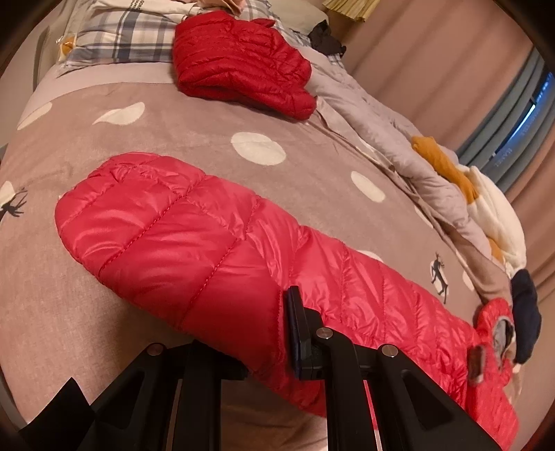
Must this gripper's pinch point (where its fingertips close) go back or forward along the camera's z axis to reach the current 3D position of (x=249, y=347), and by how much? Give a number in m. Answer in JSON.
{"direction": "back", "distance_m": 0.060}

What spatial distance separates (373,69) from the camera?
91.5 centimetres

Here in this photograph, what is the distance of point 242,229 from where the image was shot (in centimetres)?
11.7

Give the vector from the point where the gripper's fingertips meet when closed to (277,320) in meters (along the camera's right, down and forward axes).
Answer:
(0.001, -0.001, -0.046)

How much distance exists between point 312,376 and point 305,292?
61 millimetres

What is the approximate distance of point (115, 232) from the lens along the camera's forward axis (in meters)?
0.070

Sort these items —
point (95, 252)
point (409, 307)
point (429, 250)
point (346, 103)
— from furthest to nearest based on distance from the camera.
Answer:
point (346, 103)
point (429, 250)
point (409, 307)
point (95, 252)

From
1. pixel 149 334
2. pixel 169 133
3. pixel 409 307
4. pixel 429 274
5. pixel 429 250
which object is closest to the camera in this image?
pixel 149 334

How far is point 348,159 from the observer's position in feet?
1.105

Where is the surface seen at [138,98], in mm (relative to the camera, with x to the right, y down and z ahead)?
(-189, -193, 200)

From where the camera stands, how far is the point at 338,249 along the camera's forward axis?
16.1 centimetres

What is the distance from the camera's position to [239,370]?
6.5 cm

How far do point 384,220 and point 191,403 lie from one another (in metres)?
0.292

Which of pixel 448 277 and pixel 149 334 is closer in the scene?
pixel 149 334

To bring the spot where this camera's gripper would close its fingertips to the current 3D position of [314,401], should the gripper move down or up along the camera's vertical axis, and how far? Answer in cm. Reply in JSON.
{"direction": "down", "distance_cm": 4.2}

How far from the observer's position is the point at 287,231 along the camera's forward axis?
0.142 meters

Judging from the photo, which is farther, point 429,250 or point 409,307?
point 429,250

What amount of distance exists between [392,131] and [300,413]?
760 millimetres

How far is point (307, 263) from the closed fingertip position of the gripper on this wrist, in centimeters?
2.8

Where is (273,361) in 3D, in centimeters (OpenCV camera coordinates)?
(-0.1, 4.6, 7.1)

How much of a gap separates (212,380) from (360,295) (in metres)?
0.115

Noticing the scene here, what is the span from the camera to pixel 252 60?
0.873ft

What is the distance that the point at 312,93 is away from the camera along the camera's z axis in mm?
531

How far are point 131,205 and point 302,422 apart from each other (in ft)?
0.485

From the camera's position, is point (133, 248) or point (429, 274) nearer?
point (133, 248)

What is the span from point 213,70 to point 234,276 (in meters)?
0.304

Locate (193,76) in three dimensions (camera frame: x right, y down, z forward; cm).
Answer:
(-12.2, -23.6, 22.9)
